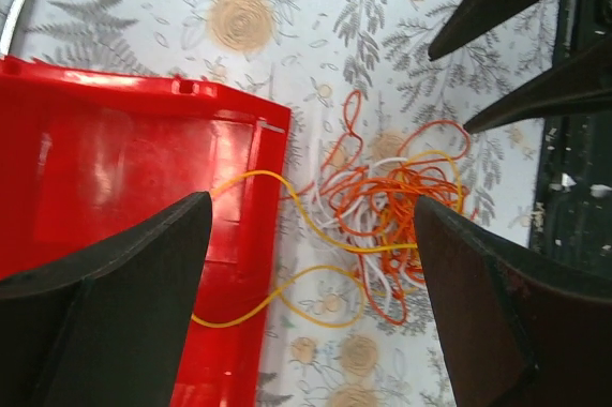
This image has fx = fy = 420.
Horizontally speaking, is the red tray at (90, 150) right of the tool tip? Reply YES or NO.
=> NO
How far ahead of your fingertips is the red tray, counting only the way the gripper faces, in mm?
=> 103 mm
